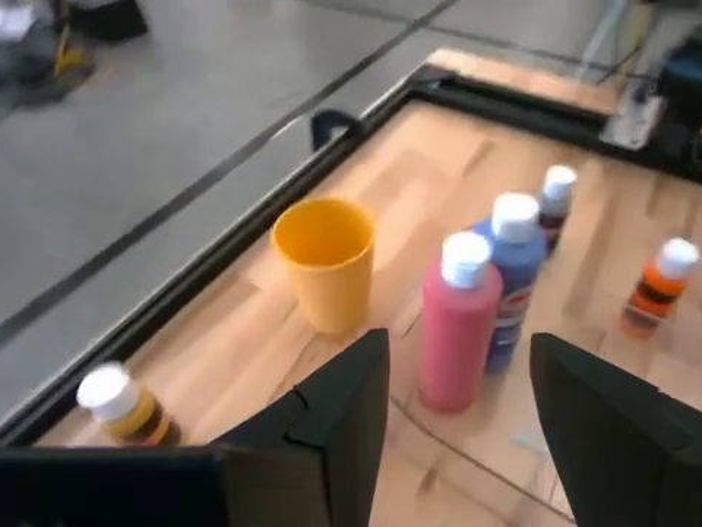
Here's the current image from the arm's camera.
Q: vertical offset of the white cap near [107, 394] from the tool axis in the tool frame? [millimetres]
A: Down 113mm
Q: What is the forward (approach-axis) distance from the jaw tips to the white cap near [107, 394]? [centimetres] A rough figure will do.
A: 14cm
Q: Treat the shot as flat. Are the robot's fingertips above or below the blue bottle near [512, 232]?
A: Below
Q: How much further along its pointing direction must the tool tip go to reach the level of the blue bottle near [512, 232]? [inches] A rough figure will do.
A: 8in
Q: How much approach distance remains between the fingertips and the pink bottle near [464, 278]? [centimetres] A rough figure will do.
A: 16cm
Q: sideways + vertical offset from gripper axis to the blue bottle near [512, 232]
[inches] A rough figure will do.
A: Right 2in / down 1in
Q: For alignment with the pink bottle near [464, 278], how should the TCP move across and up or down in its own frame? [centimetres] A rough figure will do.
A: Right 2cm / down 5cm
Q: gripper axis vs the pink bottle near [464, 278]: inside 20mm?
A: Nope
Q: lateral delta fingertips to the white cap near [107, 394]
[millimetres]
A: Left 198mm
